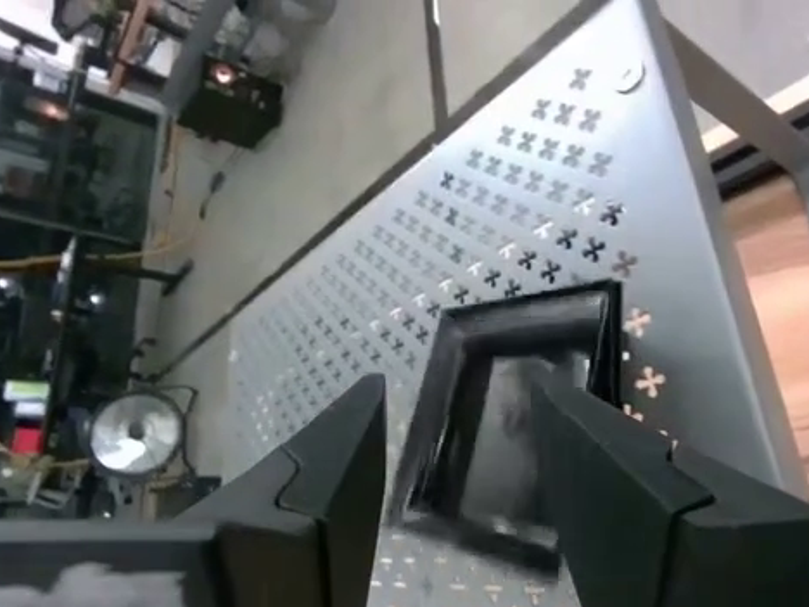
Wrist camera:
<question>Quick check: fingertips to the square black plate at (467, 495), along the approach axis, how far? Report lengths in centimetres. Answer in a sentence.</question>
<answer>Moving straight along its axis, the tool tip reaches the level of the square black plate at (467, 495) after 3.6 centimetres.</answer>
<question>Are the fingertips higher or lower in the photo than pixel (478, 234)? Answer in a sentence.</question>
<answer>The fingertips are lower in the photo.</answer>
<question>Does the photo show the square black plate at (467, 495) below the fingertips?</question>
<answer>Yes.</answer>
